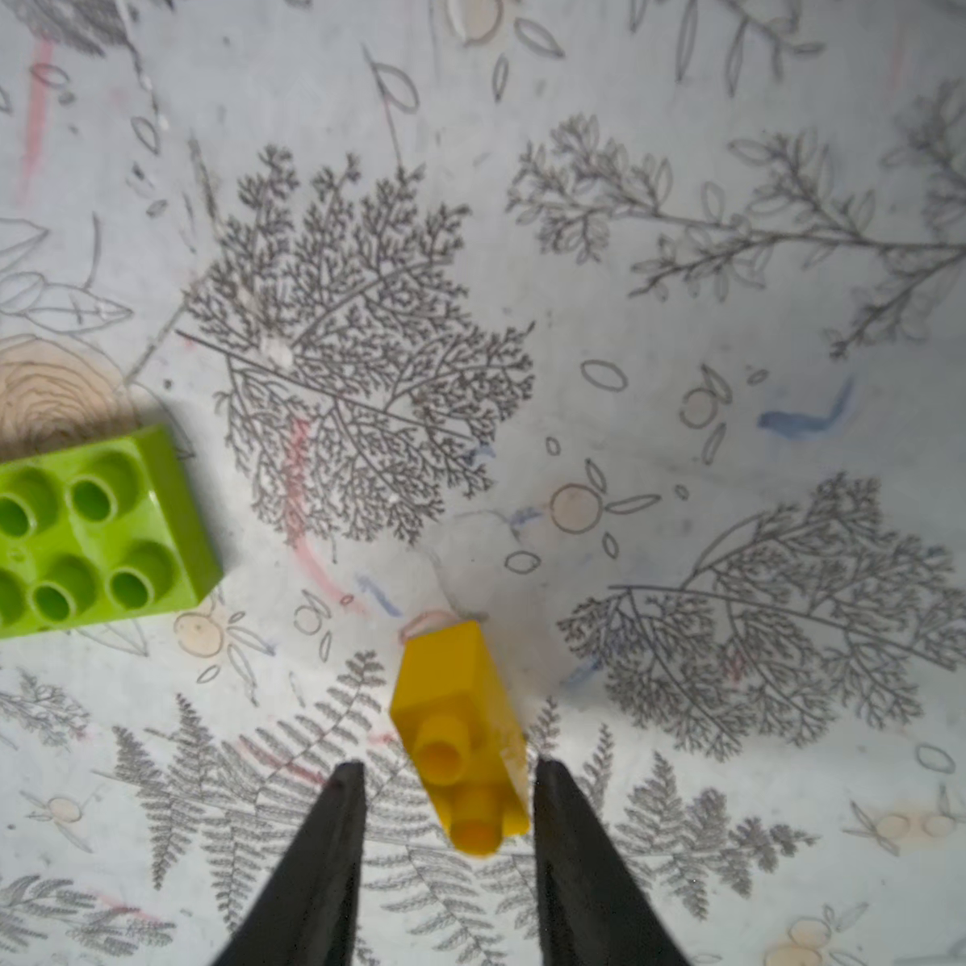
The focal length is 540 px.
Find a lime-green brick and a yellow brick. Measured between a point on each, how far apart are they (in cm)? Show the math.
Lime-green brick: at (60, 540), depth ≈ 9.9 cm
Yellow brick: at (452, 715), depth ≈ 9.1 cm
Difference in the image plane ≈ 7.6 cm
Depth difference = 9.9 - 9.1 = 0.8 cm
Straight-line distance = sqrt(difference in the image plane^2 + depth difference^2) = sqrt(7.6^2 + 0.8^2) = 7.6 cm
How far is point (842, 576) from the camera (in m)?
0.098
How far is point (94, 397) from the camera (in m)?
0.100
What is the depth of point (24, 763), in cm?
13.2
